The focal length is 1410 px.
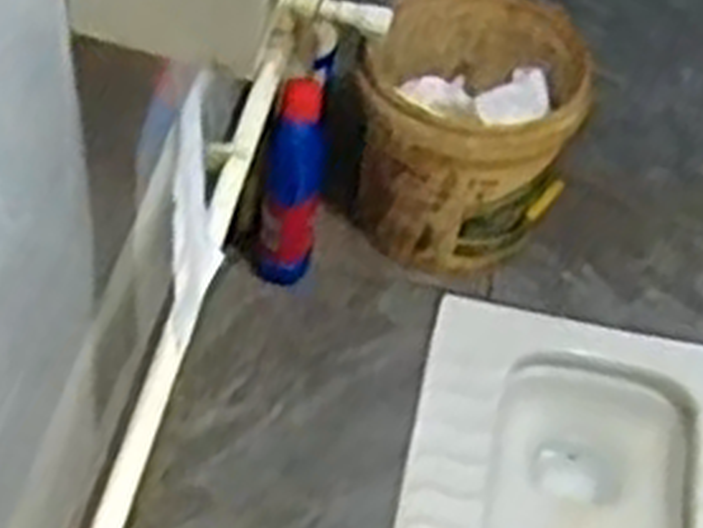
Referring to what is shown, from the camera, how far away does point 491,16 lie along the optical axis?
5.521 ft

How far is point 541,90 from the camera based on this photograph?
1729 mm

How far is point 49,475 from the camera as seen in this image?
1.04 metres

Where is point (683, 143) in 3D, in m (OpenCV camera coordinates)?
(0.428, -0.155, 1.872)

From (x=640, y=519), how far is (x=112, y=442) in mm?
714

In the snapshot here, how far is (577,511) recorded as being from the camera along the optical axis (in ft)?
5.28

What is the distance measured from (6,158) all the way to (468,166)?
805 millimetres

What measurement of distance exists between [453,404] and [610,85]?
0.52 m

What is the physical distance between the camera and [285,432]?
4.828ft

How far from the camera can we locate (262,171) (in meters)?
1.55

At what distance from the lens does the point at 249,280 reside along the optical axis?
64.49 inches

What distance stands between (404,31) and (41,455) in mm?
861

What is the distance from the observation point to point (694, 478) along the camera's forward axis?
158.2 cm

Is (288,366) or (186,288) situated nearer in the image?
(186,288)

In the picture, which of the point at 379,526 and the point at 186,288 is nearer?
the point at 186,288

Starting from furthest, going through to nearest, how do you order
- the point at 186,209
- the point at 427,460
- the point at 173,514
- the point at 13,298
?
the point at 427,460, the point at 173,514, the point at 186,209, the point at 13,298

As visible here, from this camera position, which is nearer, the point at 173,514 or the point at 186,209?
the point at 186,209

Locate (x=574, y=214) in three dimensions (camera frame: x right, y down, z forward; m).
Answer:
(0.258, -0.057, 1.668)

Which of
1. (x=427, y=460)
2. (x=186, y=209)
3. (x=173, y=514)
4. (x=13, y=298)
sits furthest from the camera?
(x=427, y=460)

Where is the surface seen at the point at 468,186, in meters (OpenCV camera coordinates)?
(0.125, -0.083, 1.540)

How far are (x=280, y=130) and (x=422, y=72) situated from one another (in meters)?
0.27

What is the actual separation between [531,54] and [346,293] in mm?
360

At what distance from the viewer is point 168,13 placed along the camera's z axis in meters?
0.85
